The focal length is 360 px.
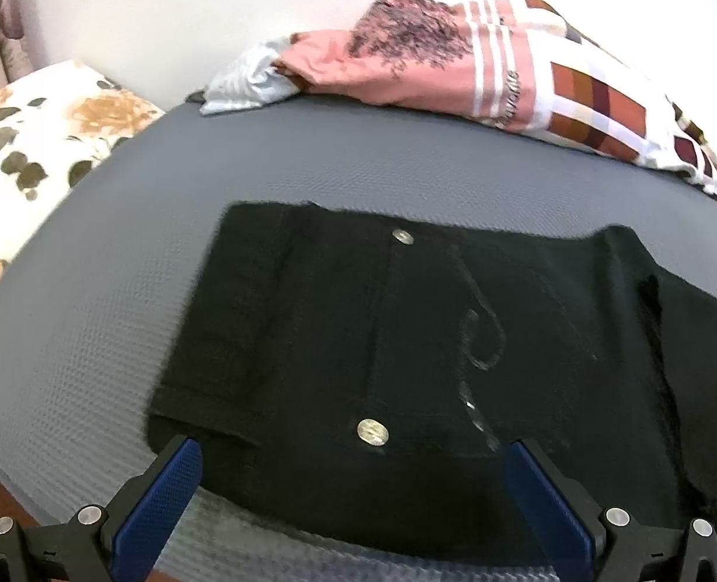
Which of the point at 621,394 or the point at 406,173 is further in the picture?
the point at 406,173

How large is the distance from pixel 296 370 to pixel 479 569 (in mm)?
128

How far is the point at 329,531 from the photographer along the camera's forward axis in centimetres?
12.1

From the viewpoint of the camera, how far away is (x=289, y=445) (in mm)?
137

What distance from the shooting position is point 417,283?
0.634ft

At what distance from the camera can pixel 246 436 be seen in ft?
0.441

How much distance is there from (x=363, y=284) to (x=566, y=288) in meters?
0.133

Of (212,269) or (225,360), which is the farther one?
(212,269)

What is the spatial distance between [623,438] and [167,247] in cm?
34.8

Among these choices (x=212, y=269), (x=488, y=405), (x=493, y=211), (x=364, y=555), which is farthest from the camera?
(x=493, y=211)

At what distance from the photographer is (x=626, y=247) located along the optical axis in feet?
0.760

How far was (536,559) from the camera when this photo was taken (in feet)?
0.378

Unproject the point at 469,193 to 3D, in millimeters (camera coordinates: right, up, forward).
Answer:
(102, 91, 315)

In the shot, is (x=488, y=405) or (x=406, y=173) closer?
(x=488, y=405)

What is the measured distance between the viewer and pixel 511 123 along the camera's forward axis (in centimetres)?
41.1

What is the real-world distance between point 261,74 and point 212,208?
30.2 centimetres

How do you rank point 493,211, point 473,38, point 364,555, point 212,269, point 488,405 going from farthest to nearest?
1. point 473,38
2. point 493,211
3. point 212,269
4. point 488,405
5. point 364,555

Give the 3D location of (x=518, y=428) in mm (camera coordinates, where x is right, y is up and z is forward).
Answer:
(75, -63, 148)

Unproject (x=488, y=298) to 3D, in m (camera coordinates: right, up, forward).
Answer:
(0.072, -0.003, 0.193)

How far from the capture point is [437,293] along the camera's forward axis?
0.626 ft

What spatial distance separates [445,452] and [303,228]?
0.142 meters

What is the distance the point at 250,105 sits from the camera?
1.594 ft

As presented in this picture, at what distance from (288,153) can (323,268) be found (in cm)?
23.5
